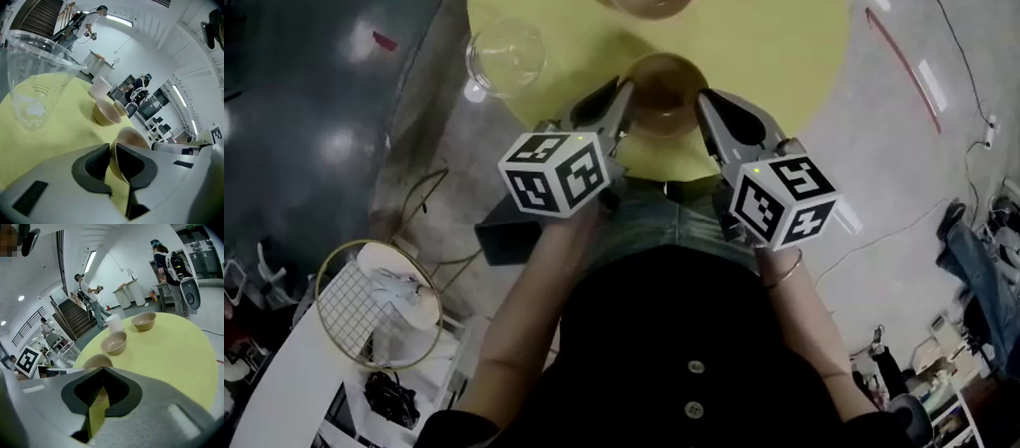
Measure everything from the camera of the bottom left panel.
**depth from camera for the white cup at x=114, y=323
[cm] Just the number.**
34.2

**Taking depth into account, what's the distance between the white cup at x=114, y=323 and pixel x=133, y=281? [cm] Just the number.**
180.8

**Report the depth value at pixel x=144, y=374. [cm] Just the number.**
15.4

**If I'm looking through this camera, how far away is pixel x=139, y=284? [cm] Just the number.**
165.9

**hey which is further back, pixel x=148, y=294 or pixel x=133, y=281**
pixel x=148, y=294

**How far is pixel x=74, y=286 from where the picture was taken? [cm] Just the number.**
303.4

